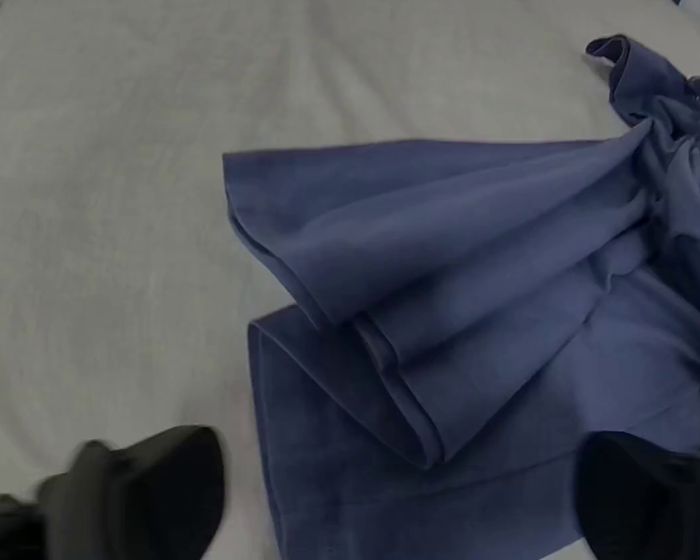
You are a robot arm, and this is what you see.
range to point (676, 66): 29.0 centimeters
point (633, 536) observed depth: 5.3 centimeters
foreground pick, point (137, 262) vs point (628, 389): point (628, 389)
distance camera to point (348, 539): 10.9 centimeters
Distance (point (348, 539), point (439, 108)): 22.1 centimeters
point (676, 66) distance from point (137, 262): 55.6 centimeters
